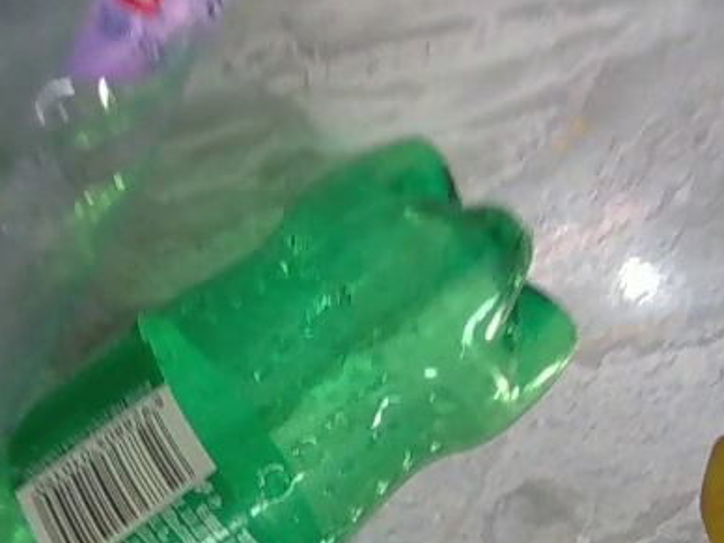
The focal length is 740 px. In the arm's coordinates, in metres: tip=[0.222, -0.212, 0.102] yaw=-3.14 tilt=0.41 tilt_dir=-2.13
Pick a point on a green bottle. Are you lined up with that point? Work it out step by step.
Green bottle: at (187, 480)
Where the gripper would land: (289, 391)
Error right in the picture ≈ -0.017 m
Error up in the picture ≈ -0.013 m
Picture right, in the arm's axes = (cos(yaw), sin(yaw)) = (cos(-3.14), sin(-3.14)) = (-1.000, -0.002)
Picture up, in the arm's axes = (-sin(yaw), cos(yaw)) = (0.002, -1.000)
Move = error right × picture right + error up × picture up = -0.017 × (-1.000, -0.002) + (-0.013) × (0.002, -1.000) = (0.017, 0.013) m
Goal = tip + move = (0.222, -0.212) + (0.017, 0.013) = (0.239, -0.199) m
Length of the move = √(0.017² + 0.013²) = 0.021 m
Lined up (within 0.02 m)? 0.021 ≥ 0.02, so no
